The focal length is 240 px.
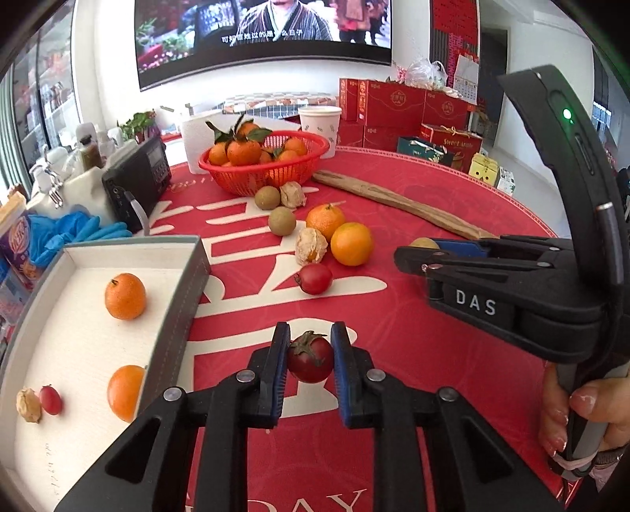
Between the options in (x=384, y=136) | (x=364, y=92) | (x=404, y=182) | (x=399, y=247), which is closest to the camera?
(x=399, y=247)

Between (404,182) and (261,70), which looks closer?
(404,182)

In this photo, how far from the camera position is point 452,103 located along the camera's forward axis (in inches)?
42.85

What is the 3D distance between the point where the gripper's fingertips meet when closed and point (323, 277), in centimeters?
4.7

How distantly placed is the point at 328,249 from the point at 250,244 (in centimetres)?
7.1

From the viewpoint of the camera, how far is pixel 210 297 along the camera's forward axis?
0.574ft

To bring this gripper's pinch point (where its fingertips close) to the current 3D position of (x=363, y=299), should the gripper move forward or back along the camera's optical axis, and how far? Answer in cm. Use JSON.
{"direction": "forward", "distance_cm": 4.0}

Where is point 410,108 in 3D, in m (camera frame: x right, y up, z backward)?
(0.597, 0.949, -1.107)

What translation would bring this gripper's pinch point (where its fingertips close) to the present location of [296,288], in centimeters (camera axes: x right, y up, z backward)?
(-0.9, 2.0, -4.9)

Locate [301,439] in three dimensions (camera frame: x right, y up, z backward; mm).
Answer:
(-4, -90, -105)

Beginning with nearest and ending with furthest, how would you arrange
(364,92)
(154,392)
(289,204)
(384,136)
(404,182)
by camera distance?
1. (154,392)
2. (289,204)
3. (404,182)
4. (364,92)
5. (384,136)

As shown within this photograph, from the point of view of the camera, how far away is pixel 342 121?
4.123 ft

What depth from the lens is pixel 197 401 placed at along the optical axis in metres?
0.067

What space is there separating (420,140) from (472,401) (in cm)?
140.5

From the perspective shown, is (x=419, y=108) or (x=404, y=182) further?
(x=419, y=108)

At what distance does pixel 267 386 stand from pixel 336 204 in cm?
22.4

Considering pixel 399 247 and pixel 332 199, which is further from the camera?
pixel 332 199

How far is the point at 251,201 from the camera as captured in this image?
0.275m

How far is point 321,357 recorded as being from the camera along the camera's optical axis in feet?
0.330

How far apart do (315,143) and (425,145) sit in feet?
3.608

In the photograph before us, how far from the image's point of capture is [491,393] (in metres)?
0.110

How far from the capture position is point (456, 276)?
85 millimetres

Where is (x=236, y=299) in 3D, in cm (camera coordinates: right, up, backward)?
(-5.4, -2.2, -17.3)

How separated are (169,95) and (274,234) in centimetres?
185.0

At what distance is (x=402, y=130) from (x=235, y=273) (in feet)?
4.731

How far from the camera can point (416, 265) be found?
145 millimetres

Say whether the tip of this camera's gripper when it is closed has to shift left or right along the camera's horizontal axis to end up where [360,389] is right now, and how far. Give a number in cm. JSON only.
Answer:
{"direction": "right", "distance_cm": 1.7}
